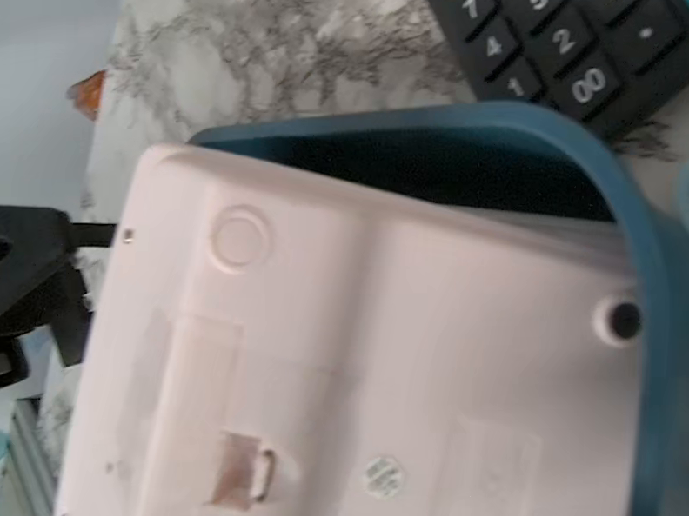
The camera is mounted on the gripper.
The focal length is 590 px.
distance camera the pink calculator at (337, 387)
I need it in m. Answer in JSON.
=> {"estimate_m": 0.128}
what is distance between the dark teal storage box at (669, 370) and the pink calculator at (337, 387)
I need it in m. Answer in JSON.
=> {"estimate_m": 0.067}
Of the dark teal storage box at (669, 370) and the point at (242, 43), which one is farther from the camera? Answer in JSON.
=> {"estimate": "point at (242, 43)"}
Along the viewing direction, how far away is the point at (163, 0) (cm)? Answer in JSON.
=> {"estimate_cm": 49.9}
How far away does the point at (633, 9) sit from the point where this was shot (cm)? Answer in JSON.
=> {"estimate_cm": 15.5}
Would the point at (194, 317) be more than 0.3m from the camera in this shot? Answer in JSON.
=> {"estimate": false}
